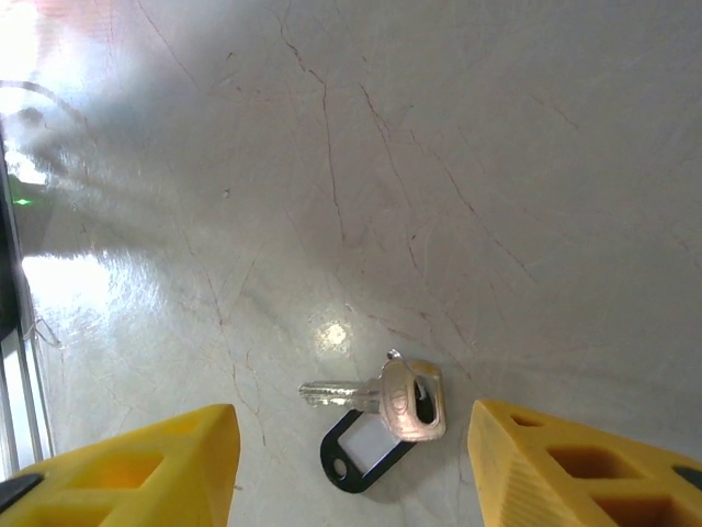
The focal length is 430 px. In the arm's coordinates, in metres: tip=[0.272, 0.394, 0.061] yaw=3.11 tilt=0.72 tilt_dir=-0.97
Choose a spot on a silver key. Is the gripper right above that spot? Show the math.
Silver key: pixel (386, 395)
Where the gripper would land: (418, 393)
Gap right in the picture ≈ -0.011 m
Gap up in the picture ≈ -0.001 m
Picture right, in the arm's axes = (cos(yaw), sin(yaw)) = (cos(3.11), sin(3.11)) = (-1.000, 0.032)
Picture up, in the arm's axes = (-sin(yaw), cos(yaw)) = (-0.032, -1.000)
Move = gap right × picture right + gap up × picture up = -0.011 × (-1.000, 0.032) + (-0.001) × (-0.032, -1.000) = (0.011, 0.001) m
Target = tip + move = (0.272, 0.394) + (0.011, 0.001) = (0.283, 0.395) m
Distance to move = √(0.011² + 0.001²) = 0.011 m
Lined up (within 0.02 m)? 0.011 < 0.02, so yes
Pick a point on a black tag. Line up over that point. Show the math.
Black tag: pixel (357, 448)
Where the gripper would land: (418, 393)
Gap right in the picture ≈ -0.024 m
Gap up in the picture ≈ -0.021 m
Picture right, in the arm's axes = (cos(yaw), sin(yaw)) = (cos(3.11), sin(3.11)) = (-1.000, 0.032)
Picture up, in the arm's axes = (-sin(yaw), cos(yaw)) = (-0.032, -1.000)
Move = gap right × picture right + gap up × picture up = -0.024 × (-1.000, 0.032) + (-0.021) × (-0.032, -1.000) = (0.025, 0.020) m
Target = tip + move = (0.272, 0.394) + (0.025, 0.020) = (0.297, 0.414) m
Distance to move = √(0.025² + 0.020²) = 0.032 m
Lined up before moving (within 0.02 m)? 0.032 ≥ 0.02, so no
